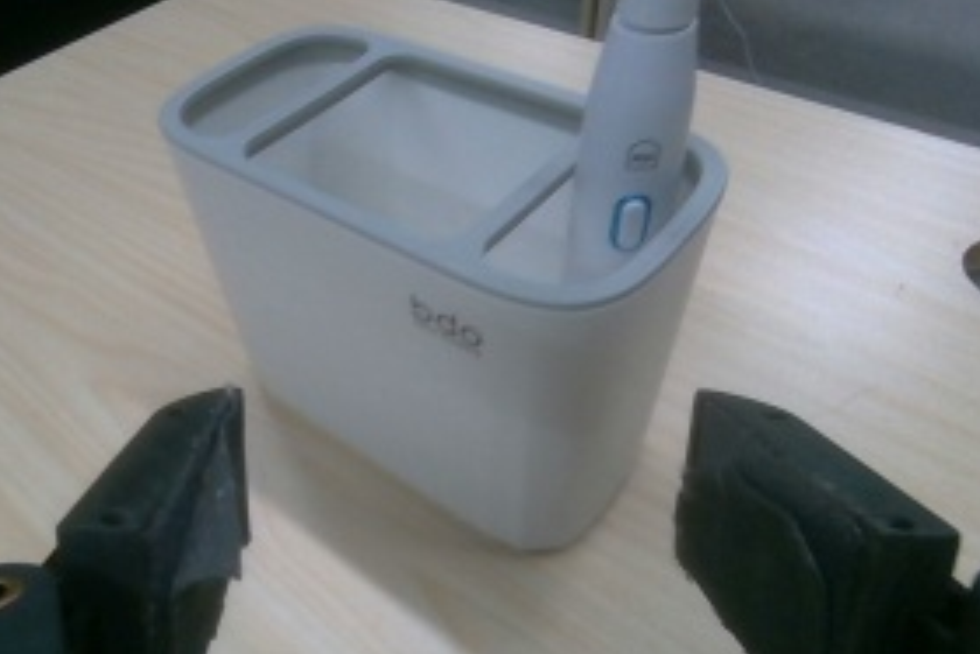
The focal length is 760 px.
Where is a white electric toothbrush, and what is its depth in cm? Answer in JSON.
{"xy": [638, 99], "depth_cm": 15.6}
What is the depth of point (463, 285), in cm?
16.3
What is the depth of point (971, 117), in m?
1.46
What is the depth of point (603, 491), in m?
0.23
